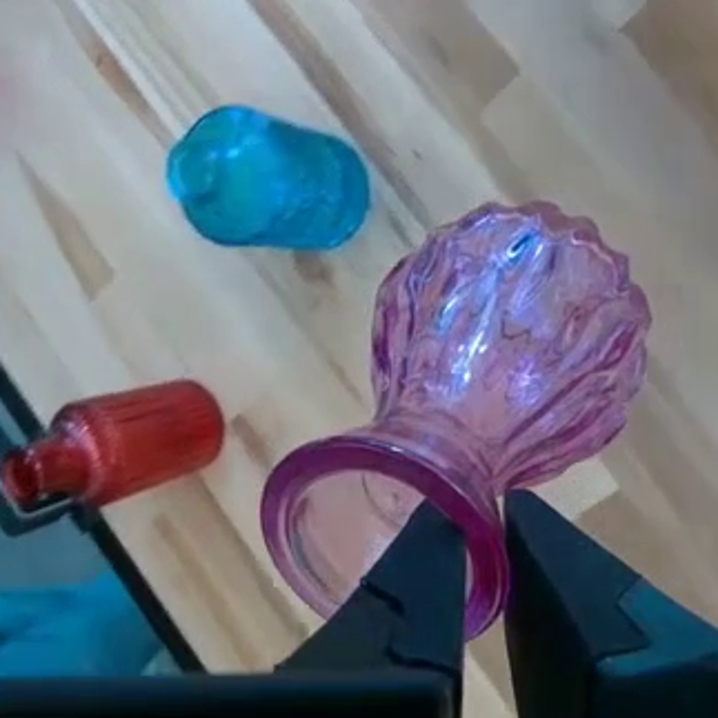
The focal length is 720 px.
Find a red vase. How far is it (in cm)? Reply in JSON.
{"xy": [134, 436], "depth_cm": 39.4}
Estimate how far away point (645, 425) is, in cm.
35.6
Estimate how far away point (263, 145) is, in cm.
31.6
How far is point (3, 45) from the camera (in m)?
0.48
